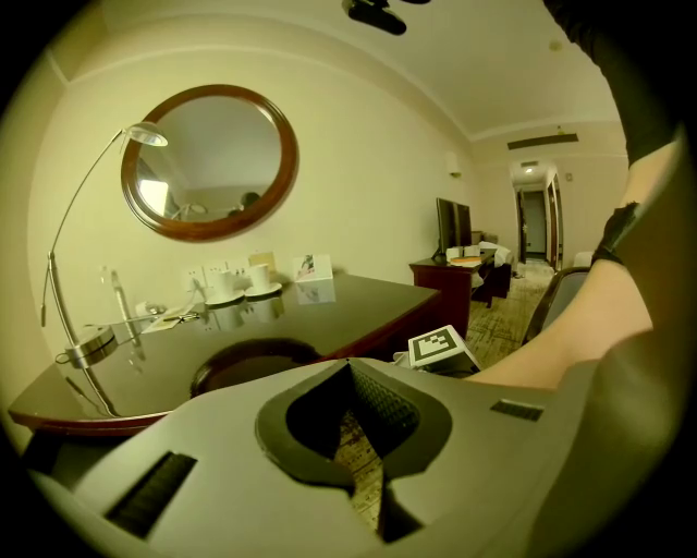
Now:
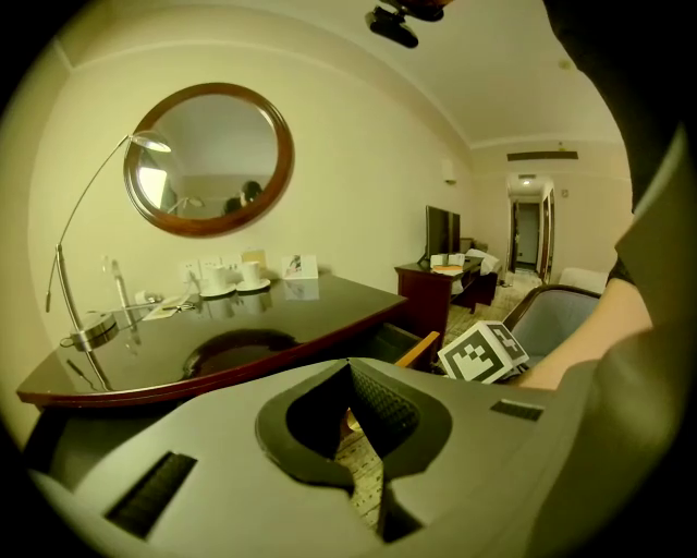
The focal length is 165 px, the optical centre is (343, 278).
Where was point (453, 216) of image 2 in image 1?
[460, 209]
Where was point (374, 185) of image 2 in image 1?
[381, 180]
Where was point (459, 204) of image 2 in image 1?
[465, 196]
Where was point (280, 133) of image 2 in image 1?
[282, 130]
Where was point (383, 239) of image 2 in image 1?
[396, 235]
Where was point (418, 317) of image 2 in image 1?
[438, 315]
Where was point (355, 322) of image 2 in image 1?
[391, 320]
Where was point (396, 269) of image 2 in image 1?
[411, 266]
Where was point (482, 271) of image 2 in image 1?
[496, 263]
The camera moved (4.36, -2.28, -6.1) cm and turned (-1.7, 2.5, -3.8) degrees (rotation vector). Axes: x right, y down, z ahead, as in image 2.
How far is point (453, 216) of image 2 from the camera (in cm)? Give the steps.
Same point in image 1: (460, 209)
Lens distortion: too large to triangulate
Estimated depth ~ 144.2 cm
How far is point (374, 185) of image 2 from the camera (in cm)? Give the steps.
Same point in image 1: (381, 180)
Lens distortion: too large to triangulate
Estimated depth ~ 103.3 cm
